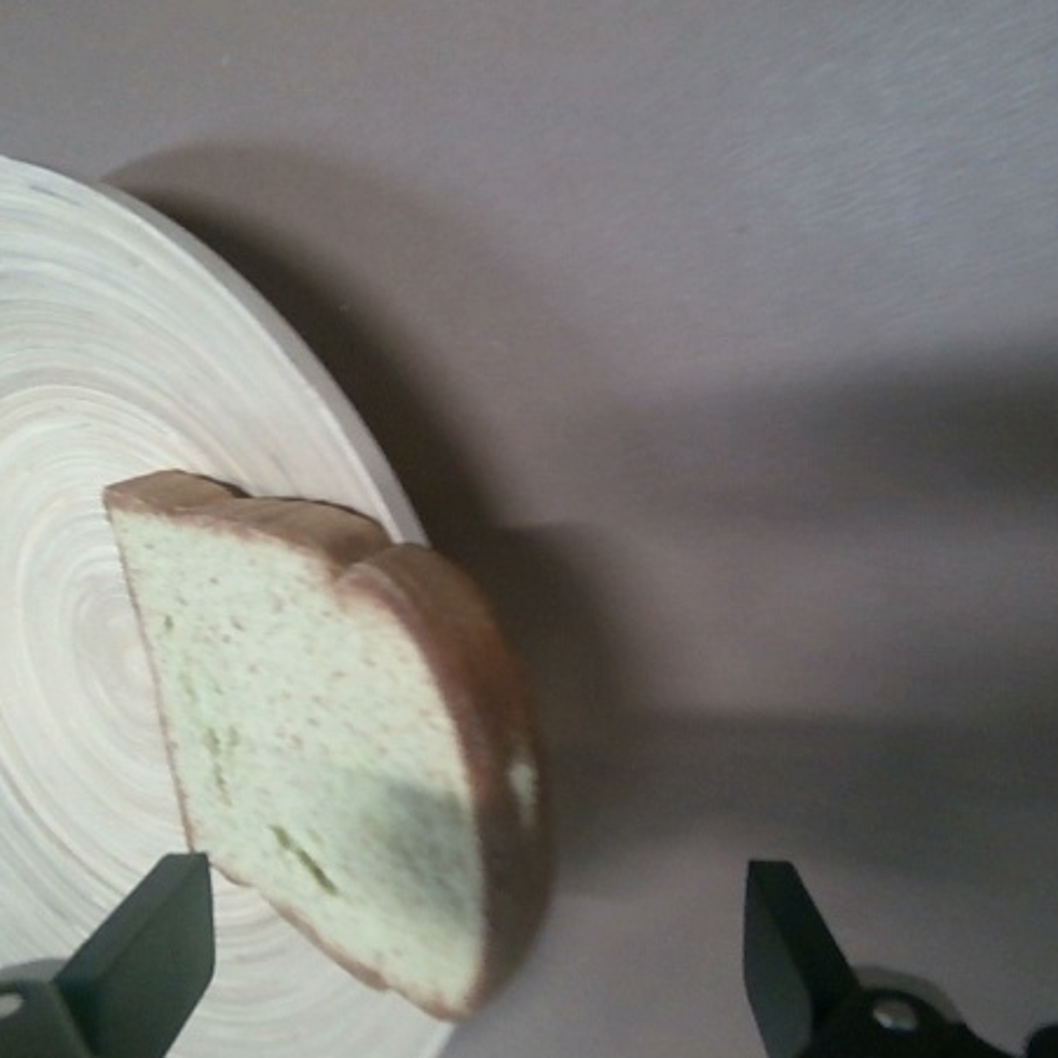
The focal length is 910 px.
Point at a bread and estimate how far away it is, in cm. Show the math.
Position in the image: (340, 689)
Opposite edges: (292, 502), (416, 1002)
Apparent span = √((416 − 292)² + (1002 − 502)²) = 515 px
Physical span ≈ 11.3 cm
Depth = focal length × physical span ÷ apparent span = 910 × 11.3 ÷ 515 = 20.0 cm
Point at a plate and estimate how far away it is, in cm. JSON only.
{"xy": [17, 340], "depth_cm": 25.9}
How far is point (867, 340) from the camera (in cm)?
17.6
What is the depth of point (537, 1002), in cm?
26.7
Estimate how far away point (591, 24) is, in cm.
18.4
